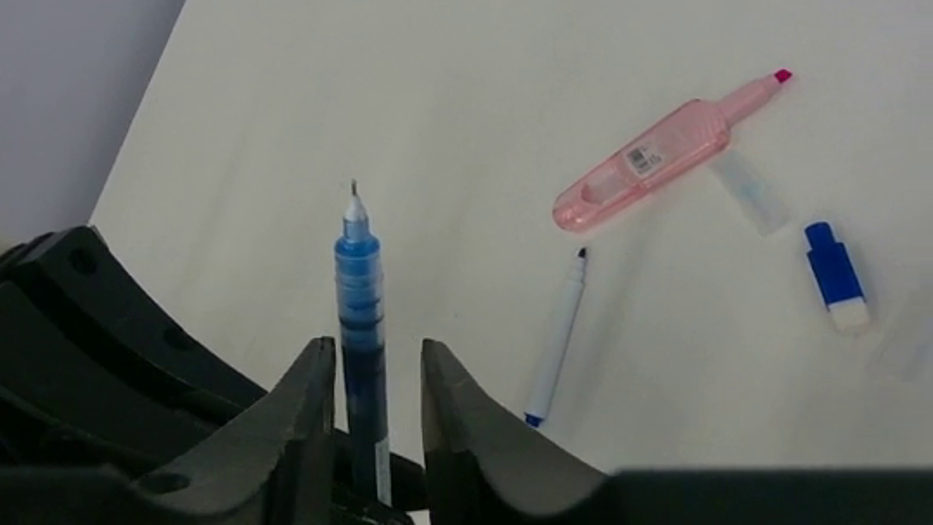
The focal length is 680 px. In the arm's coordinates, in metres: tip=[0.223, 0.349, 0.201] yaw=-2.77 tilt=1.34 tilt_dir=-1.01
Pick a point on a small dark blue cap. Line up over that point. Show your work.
Small dark blue cap: pixel (835, 276)
Where the gripper would land: (378, 357)
Error right in the picture: about 0.079 m
Error up in the picture: about 0.055 m
Picture right, in the arm's axes = (cos(yaw), sin(yaw)) = (cos(-2.77), sin(-2.77)) = (-0.932, -0.363)
Picture up, in the arm's axes = (-sin(yaw), cos(yaw)) = (0.363, -0.932)
Move = error right * picture right + error up * picture up = 0.079 * (-0.932, -0.363) + 0.055 * (0.363, -0.932) = (-0.054, -0.080) m
Target = tip + move = (0.223, 0.349) + (-0.054, -0.080) = (0.169, 0.269) m
Length of the move = sqrt((-0.054)^2 + (-0.080)^2) = 0.097 m
Lined up before the move (within 0.02 m)? 0.097 >= 0.02, so no
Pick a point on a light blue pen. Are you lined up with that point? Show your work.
Light blue pen: pixel (556, 337)
Where the gripper would land: (378, 357)
Error right in the picture: about -0.037 m, after correcting for the viewing angle (in raw pixels, the point is right of the landing spot)
Error up in the picture: about 0.055 m
Picture right, in the arm's axes = (cos(yaw), sin(yaw)) = (cos(-2.77), sin(-2.77)) = (-0.932, -0.363)
Picture up, in the arm's axes = (-sin(yaw), cos(yaw)) = (0.363, -0.932)
Move = error right * picture right + error up * picture up = -0.037 * (-0.932, -0.363) + 0.055 * (0.363, -0.932) = (0.054, -0.038) m
Target = tip + move = (0.223, 0.349) + (0.054, -0.038) = (0.277, 0.311) m
Length of the move = sqrt(0.054^2 + (-0.038)^2) = 0.066 m
Lined up (within 0.02 m)? 0.066 >= 0.02, so no
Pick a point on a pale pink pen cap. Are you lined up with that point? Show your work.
Pale pink pen cap: pixel (752, 196)
Where the gripper would land: (378, 357)
Error right in the picture: about 0.058 m
Error up in the picture: about 0.099 m
Picture right, in the arm's axes = (cos(yaw), sin(yaw)) = (cos(-2.77), sin(-2.77)) = (-0.932, -0.363)
Picture up, in the arm's axes = (-sin(yaw), cos(yaw)) = (0.363, -0.932)
Move = error right * picture right + error up * picture up = 0.058 * (-0.932, -0.363) + 0.099 * (0.363, -0.932) = (-0.018, -0.113) m
Target = tip + move = (0.223, 0.349) + (-0.018, -0.113) = (0.205, 0.236) m
Length of the move = sqrt((-0.018)^2 + (-0.113)^2) = 0.114 m
Lined up (within 0.02 m)? 0.114 >= 0.02, so no
